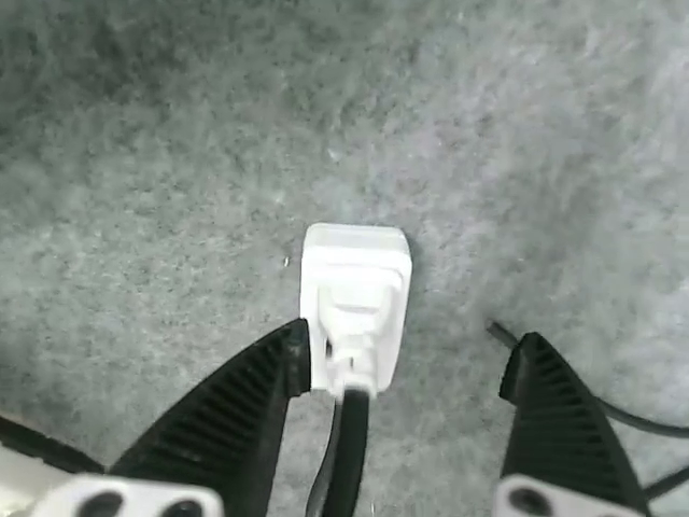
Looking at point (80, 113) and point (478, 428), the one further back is point (478, 428).
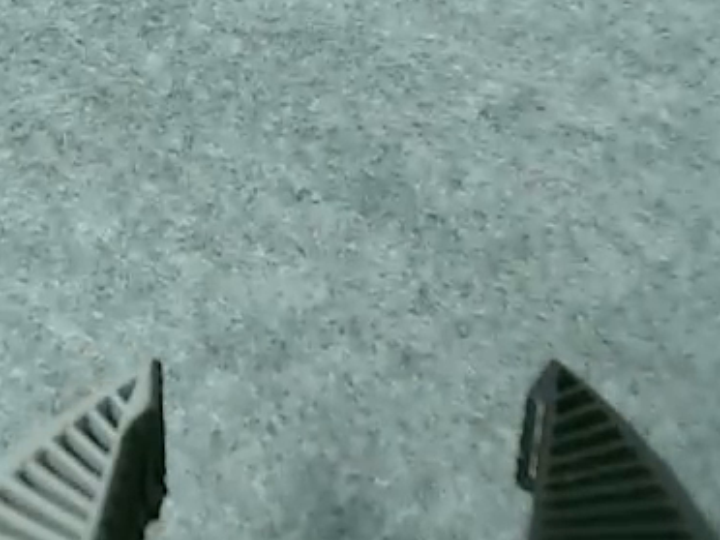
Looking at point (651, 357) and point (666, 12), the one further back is point (666, 12).
